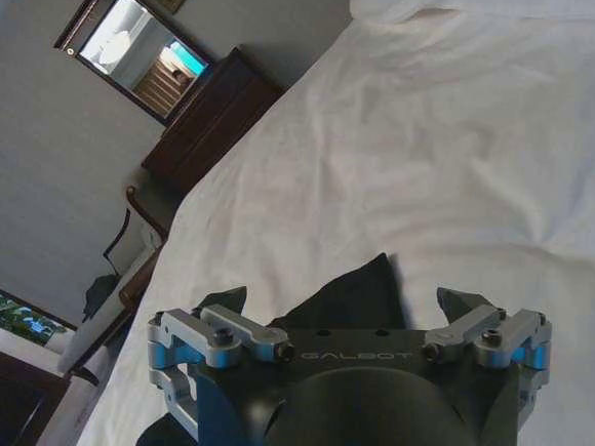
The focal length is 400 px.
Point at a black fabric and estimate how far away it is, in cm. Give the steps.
Pixel: (104, 286)
Endpoints: (83, 312), (112, 274)
Span in the image = √((112 - 83)² + (312 - 274)²) = 48 px
Actual span ≈ 43.6 cm
Distance from the camera = focal length · actual span / span in the image = 400 · 43.6 / 48 = 363.3 cm
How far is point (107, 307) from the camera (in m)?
3.223
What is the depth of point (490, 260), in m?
0.302
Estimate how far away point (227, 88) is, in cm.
285.1
